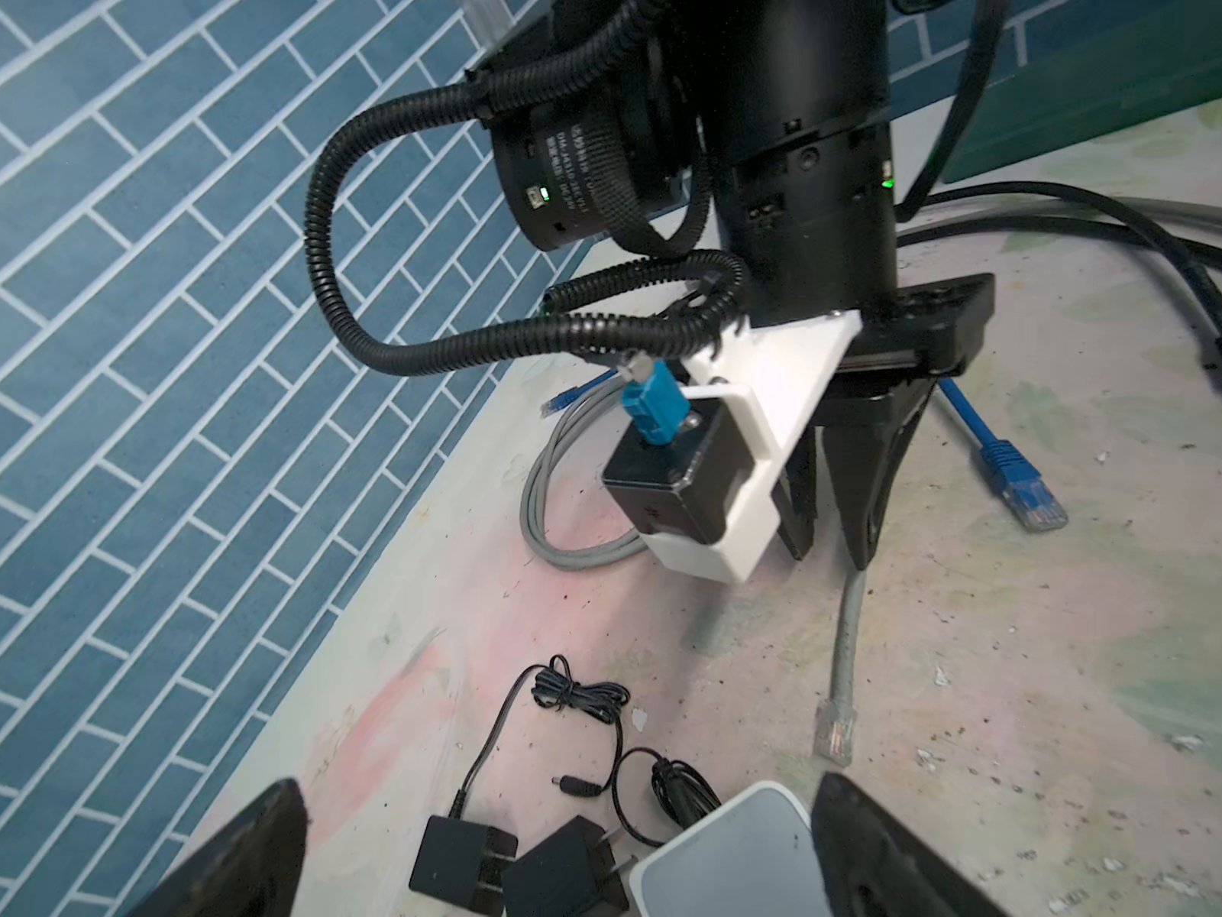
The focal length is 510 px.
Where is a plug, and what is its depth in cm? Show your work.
Location: (560, 880)
Edges: (507, 866), (622, 866)
Size in the image = 622 - 507 = 115 px
Actual size: about 5.4 cm
Depth = focal length * actual size / size in the image = 510 * 5.4 / 115 = 23.9 cm
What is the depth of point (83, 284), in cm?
44.0
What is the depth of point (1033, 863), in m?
0.166
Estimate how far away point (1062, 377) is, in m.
0.248
